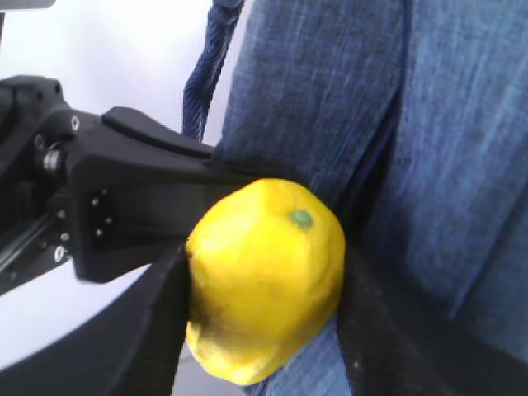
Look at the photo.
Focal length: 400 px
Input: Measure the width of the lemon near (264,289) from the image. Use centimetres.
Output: 4.0 cm
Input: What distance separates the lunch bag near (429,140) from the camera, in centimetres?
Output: 10.2 cm
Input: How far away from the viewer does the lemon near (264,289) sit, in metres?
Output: 0.101 m
